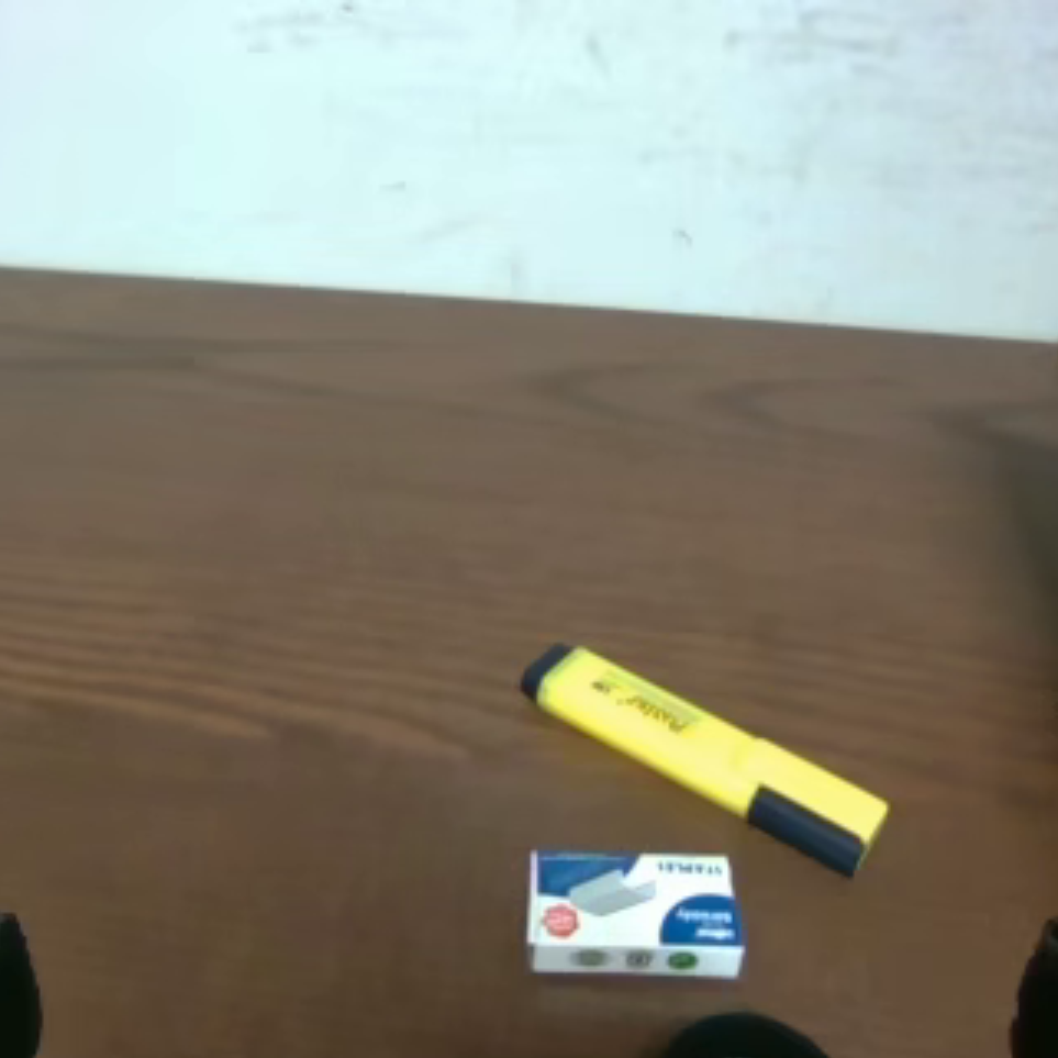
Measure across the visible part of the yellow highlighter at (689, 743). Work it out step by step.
Physical size ≈ 11.3 cm
Edges: (538, 662), (872, 842)
Size in the image = √((872 - 538)² + (842 - 662)²) = 379 px
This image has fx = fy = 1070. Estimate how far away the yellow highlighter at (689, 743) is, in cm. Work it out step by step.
Depth = focal length × physical size / size in the image = 1070 × 11.3 / 379 = 31.9 cm
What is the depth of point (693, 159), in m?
0.556
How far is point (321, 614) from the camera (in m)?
0.382
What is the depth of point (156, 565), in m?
0.402
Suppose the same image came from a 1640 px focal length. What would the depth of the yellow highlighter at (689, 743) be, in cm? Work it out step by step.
Depth = focal length × physical size / size in the image = 1640 × 11.3 / 379 = 48.9 cm
